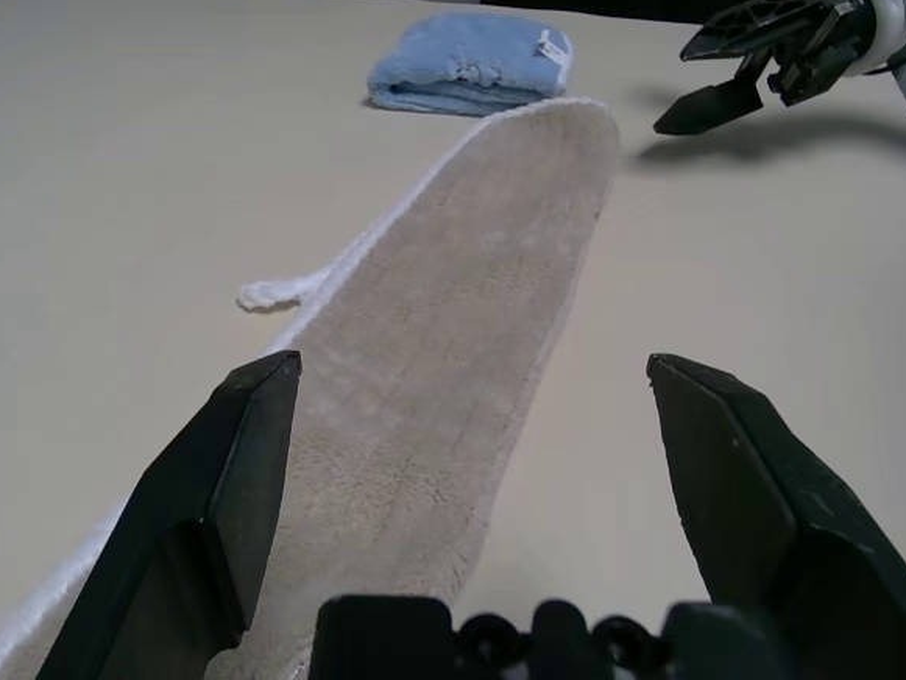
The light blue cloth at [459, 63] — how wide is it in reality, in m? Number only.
0.150
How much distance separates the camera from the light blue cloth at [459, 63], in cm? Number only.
48.4
